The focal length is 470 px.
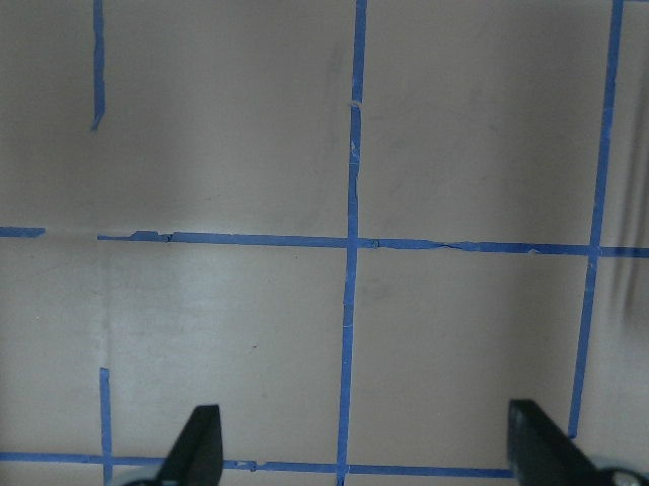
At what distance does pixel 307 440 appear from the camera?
0.49 meters

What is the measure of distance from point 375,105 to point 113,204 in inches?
10.65

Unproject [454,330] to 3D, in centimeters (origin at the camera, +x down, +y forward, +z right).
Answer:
(9.1, 47.2, 12.5)

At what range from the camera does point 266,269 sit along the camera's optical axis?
1.523 ft

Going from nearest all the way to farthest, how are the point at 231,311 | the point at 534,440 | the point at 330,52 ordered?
the point at 534,440
the point at 330,52
the point at 231,311

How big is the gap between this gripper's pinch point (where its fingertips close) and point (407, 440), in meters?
0.37

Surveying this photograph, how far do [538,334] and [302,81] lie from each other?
0.34 m

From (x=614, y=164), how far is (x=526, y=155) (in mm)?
85

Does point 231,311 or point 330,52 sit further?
point 231,311

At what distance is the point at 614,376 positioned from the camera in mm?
479

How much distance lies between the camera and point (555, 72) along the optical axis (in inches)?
17.25

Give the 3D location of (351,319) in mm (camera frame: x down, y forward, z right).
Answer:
(80, 471, 21)

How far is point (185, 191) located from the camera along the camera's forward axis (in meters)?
0.45

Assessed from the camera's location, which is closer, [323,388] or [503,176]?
[503,176]

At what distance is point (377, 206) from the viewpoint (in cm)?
45.6

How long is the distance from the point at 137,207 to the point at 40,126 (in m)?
0.12

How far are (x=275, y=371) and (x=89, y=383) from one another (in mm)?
191

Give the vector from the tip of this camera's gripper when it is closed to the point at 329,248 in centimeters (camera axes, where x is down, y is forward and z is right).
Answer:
(-5.2, 30.2, -1.2)

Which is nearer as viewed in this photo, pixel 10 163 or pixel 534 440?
pixel 534 440

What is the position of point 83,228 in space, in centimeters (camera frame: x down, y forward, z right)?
(-1.1, 45.9, -24.2)

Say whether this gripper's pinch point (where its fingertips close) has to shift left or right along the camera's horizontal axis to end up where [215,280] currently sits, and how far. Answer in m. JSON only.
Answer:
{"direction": "left", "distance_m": 0.125}

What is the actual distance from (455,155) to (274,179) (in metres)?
0.18

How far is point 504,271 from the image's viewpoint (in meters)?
0.46

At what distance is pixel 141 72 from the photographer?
0.44 m

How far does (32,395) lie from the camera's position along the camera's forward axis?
48.2 centimetres

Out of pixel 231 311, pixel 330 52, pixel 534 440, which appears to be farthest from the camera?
pixel 231 311

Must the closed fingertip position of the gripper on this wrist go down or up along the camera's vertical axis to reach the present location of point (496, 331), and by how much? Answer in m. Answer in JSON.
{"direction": "down", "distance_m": 0.032}
